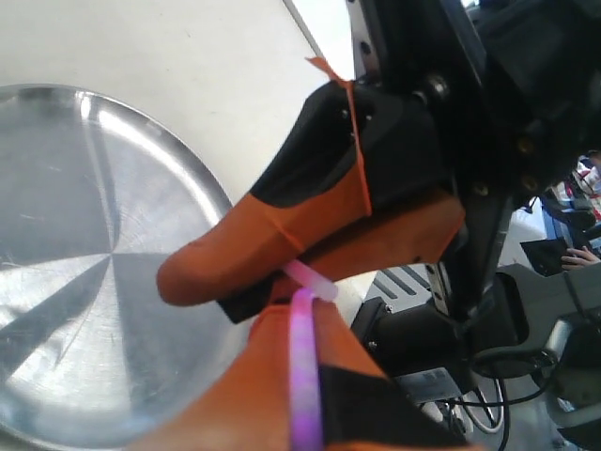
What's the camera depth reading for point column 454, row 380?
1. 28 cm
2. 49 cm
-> 2.
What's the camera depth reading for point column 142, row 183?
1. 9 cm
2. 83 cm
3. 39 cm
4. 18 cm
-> 3.
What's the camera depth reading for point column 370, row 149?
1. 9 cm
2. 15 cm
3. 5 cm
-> 2.
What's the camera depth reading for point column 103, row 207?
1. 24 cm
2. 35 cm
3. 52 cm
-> 2.
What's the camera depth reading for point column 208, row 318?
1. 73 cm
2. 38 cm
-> 2.
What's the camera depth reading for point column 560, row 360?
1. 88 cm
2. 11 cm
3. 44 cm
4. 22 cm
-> 3.
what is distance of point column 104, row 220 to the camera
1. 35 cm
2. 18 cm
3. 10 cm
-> 1.
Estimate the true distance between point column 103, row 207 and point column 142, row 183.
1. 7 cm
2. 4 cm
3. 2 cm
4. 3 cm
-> 2.
